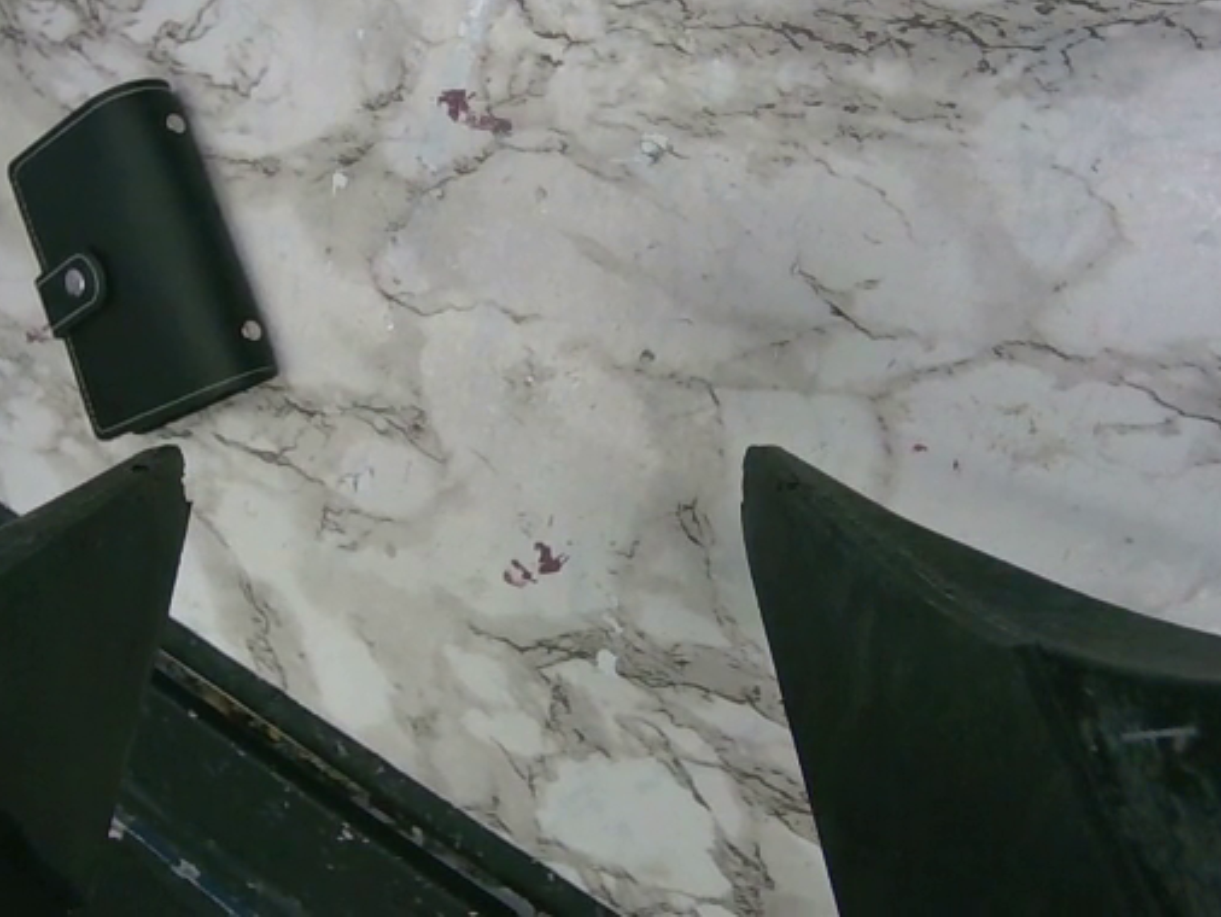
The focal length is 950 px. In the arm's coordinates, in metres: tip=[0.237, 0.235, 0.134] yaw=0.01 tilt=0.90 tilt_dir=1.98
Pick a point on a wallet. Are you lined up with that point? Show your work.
Wallet: at (143, 283)
Going straight down, the gripper lands at: (675, 386)
Offset right in the picture ≈ -0.170 m
Offset up in the picture ≈ 0.031 m
Picture right, in the arm's axes = (cos(yaw), sin(yaw)) = (cos(0.01), sin(0.01)) = (1.000, 0.010)
Picture up, in the arm's axes = (-sin(yaw), cos(yaw)) = (-0.010, 1.000)
Move = offset right · picture right + offset up · picture up = -0.170 · (1.000, 0.010) + 0.031 · (-0.010, 1.000) = (-0.170, 0.029) m
Goal = tip + move = (0.237, 0.235) + (-0.170, 0.029) = (0.067, 0.264) m
Length of the move = √((-0.170)² + 0.029²) = 0.172 m
Lined up (within 0.02 m)? 0.172 ≥ 0.02, so no
